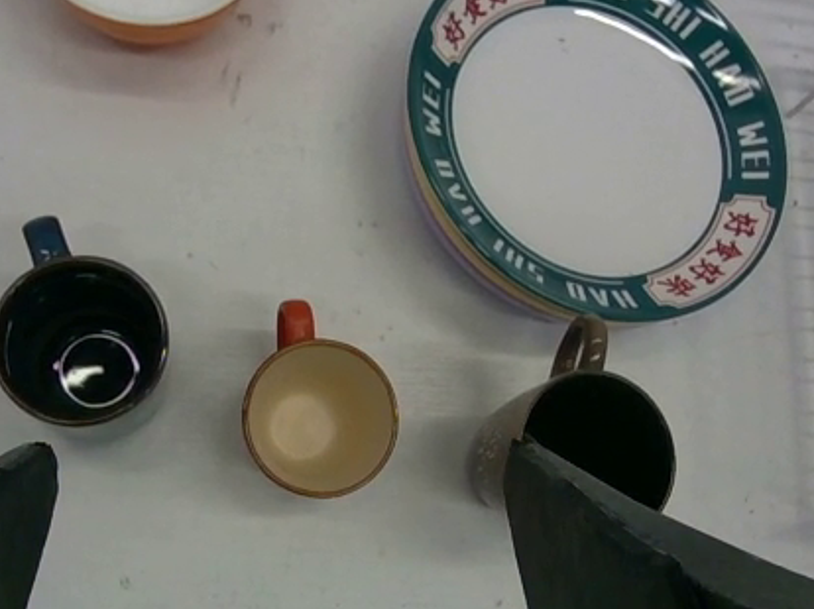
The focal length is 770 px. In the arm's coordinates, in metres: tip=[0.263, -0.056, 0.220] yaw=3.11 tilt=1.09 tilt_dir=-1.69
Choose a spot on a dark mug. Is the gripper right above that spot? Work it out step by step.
Dark mug: pixel (77, 336)
Going straight down, the gripper lands at: (216, 527)
Offset right in the picture ≈ -0.065 m
Offset up in the picture ≈ 0.082 m
Picture right, in the arm's axes = (cos(yaw), sin(yaw)) = (cos(3.11), sin(3.11)) = (-1.000, 0.032)
Picture up, in the arm's axes = (-sin(yaw), cos(yaw)) = (-0.032, -1.000)
Move = offset right · picture right + offset up · picture up = -0.065 · (-1.000, 0.032) + 0.082 · (-0.032, -1.000) = (0.062, -0.084) m
Goal = tip + move = (0.263, -0.056) + (0.062, -0.084) = (0.325, -0.140) m
Length of the move = √(0.062² + (-0.084)²) = 0.104 m
Lined up (within 0.02 m)? 0.104 ≥ 0.02, so no
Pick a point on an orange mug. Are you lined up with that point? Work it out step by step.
Orange mug: pixel (317, 409)
Going straight down, the gripper lands at: (216, 527)
Offset right in the picture ≈ 0.044 m
Offset up in the picture ≈ 0.053 m
Picture right, in the arm's axes = (cos(yaw), sin(yaw)) = (cos(3.11), sin(3.11)) = (-1.000, 0.032)
Picture up, in the arm's axes = (-sin(yaw), cos(yaw)) = (-0.032, -1.000)
Move = offset right · picture right + offset up · picture up = 0.044 · (-1.000, 0.032) + 0.053 · (-0.032, -1.000) = (-0.046, -0.052) m
Goal = tip + move = (0.263, -0.056) + (-0.046, -0.052) = (0.217, -0.108) m
Length of the move = √((-0.046)² + (-0.052)²) = 0.069 m
Lined up (within 0.02 m)? 0.069 ≥ 0.02, so no
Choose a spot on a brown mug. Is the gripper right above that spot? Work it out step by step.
Brown mug: pixel (588, 415)
Going straight down, the gripper lands at: (216, 527)
Offset right in the picture ≈ 0.151 m
Offset up in the picture ≈ 0.045 m
Picture right, in the arm's axes = (cos(yaw), sin(yaw)) = (cos(3.11), sin(3.11)) = (-1.000, 0.032)
Picture up, in the arm's axes = (-sin(yaw), cos(yaw)) = (-0.032, -1.000)
Move = offset right · picture right + offset up · picture up = 0.151 · (-1.000, 0.032) + 0.045 · (-0.032, -1.000) = (-0.152, -0.040) m
Goal = tip + move = (0.263, -0.056) + (-0.152, -0.040) = (0.111, -0.096) m
Length of the move = √((-0.152)² + (-0.040)²) = 0.157 m
Lined up (within 0.02 m)? 0.157 ≥ 0.02, so no
